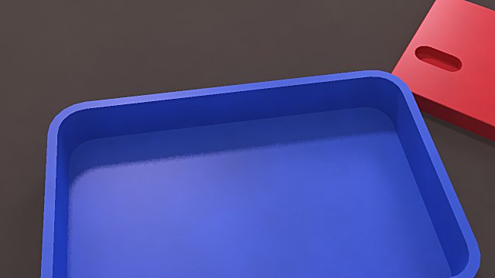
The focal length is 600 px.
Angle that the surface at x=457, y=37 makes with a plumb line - 90°
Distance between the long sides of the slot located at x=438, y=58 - 19 millimetres
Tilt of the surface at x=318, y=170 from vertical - 90°
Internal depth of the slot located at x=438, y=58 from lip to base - 9 millimetres
